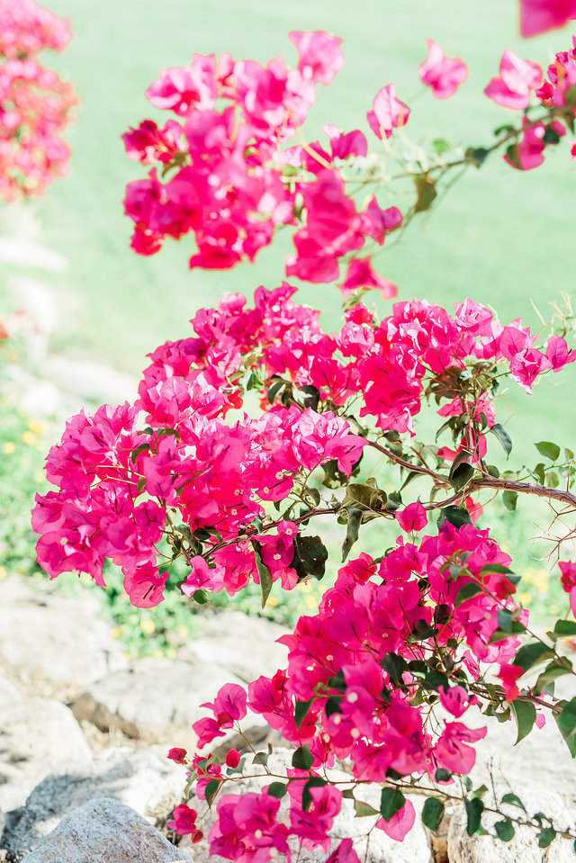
[INFO] the green leaf at (263, 573) or the pink bougainvillea flower at (442, 71) in front: pink bougainvillea flower
[INFO] camera-to-spot at (208, 255) distance (cm): 79.3
[INFO] the spot at (216, 367) z-depth (cm): 102.5
